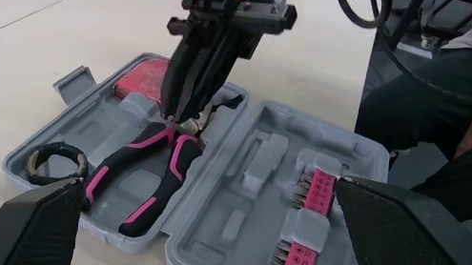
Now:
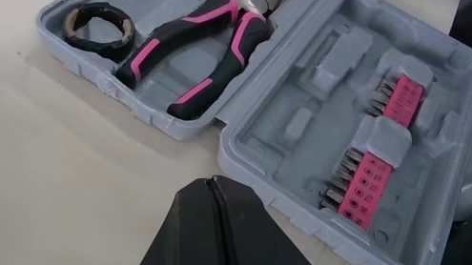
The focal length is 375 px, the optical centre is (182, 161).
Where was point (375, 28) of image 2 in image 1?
[291, 130]
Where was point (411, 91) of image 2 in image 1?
[325, 182]
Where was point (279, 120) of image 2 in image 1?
[217, 223]
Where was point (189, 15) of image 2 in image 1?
[133, 142]
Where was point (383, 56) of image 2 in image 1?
[299, 155]
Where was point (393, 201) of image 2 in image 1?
out of view
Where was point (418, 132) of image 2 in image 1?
[336, 216]
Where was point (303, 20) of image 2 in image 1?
[229, 134]
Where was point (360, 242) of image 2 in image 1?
out of view
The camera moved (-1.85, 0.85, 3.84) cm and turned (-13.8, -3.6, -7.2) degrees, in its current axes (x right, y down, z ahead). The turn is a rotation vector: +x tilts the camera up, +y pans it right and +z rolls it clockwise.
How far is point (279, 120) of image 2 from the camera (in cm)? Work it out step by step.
Match in image 1: (217, 223)
Lens distortion: small
Without the rotation = (217, 223) rotated by (13.8, 3.6, 7.2) degrees = (238, 138)
Shift in x = 238 - 279 = -41 px
Pixels from centre = 238 - 182 = 56 px
Depth = (focal length * move right - pixels from centre * move ahead) / shift = (375 * (-1.85) - 56 * 3.84) / (-41) = (-693.75 - 215.04) / (-41) = -908.79 / (-41) = 22.2 cm
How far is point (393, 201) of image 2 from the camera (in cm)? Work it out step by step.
Match in image 1: out of view, so can't triangulate
Depth by eye ≈ 20.4 cm
